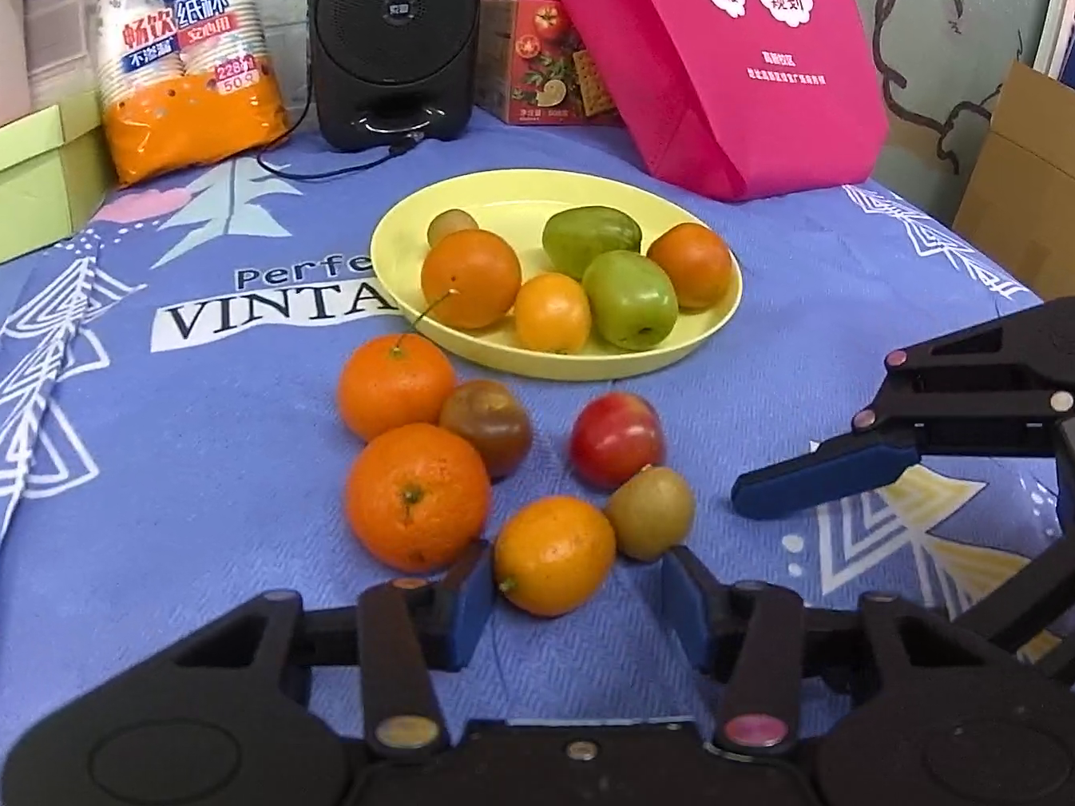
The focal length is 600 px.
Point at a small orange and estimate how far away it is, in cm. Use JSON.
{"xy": [555, 554], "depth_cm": 14.7}
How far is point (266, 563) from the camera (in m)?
0.155
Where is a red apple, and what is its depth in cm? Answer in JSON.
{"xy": [617, 438], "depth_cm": 18.3}
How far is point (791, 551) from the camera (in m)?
0.177
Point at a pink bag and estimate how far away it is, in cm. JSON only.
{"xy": [717, 31], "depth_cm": 37.8}
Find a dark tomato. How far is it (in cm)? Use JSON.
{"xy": [487, 426], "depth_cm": 18.2}
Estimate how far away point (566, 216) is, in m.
0.280
